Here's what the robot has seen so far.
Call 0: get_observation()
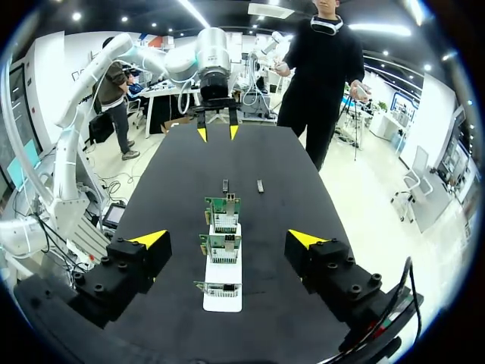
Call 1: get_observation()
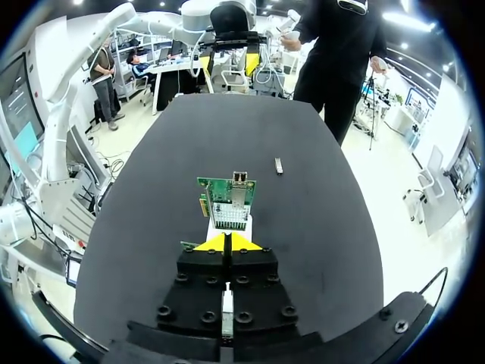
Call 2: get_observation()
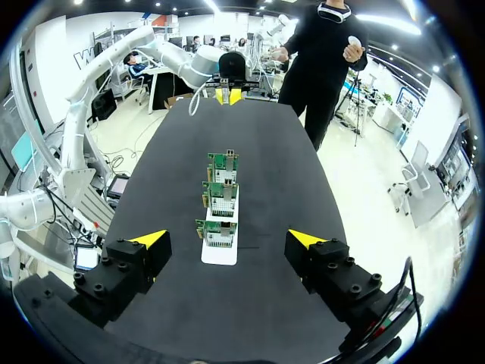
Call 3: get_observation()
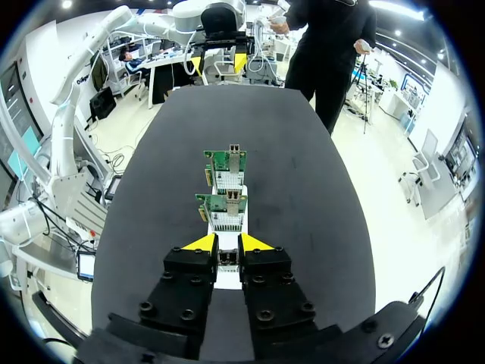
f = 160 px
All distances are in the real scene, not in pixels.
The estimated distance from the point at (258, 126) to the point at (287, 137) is 0.10 m.
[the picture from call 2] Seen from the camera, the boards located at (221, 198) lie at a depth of 0.31 m.
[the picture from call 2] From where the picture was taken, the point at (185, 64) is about 0.45 m away.
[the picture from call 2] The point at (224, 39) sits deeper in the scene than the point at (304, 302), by 2.74 m.
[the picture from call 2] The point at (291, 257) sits 0.10 m from the camera.
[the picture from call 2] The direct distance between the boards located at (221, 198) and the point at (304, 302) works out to 0.31 m.
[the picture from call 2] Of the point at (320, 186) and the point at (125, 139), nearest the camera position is the point at (320, 186).
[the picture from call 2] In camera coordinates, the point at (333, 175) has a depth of 1.59 m.
